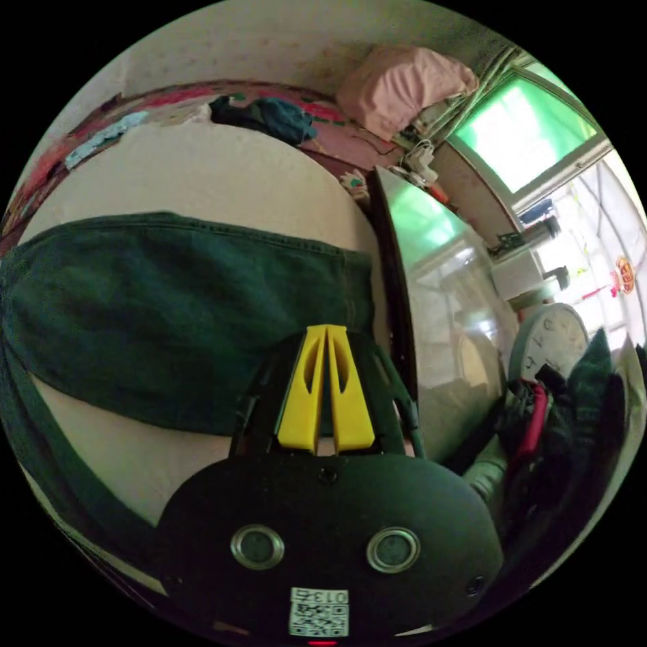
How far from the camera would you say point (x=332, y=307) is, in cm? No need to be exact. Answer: Its depth is about 24 centimeters.
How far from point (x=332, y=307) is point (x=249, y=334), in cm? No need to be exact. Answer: Straight line: 10 centimeters.
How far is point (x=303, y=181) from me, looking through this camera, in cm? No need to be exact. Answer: Looks like 32 centimeters.
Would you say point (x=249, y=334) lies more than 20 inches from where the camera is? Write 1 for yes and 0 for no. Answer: 0
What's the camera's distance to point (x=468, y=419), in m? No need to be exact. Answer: Estimated at 0.24 meters.
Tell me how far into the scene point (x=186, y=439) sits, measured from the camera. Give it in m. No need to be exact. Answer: I'd estimate 0.14 meters.
